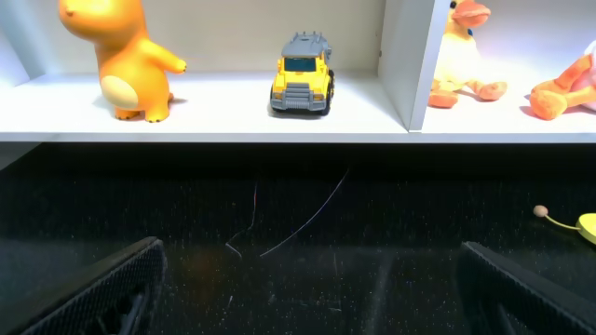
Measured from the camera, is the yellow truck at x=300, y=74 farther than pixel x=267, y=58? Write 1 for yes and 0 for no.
0

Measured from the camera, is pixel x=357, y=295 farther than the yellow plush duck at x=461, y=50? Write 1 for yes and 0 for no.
0

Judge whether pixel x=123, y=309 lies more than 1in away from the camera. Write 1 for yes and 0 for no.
1

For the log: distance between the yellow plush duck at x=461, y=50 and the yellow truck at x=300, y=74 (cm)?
19.0cm.

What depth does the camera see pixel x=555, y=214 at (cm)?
32.9cm.

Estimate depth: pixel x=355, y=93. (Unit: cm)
38.1cm.

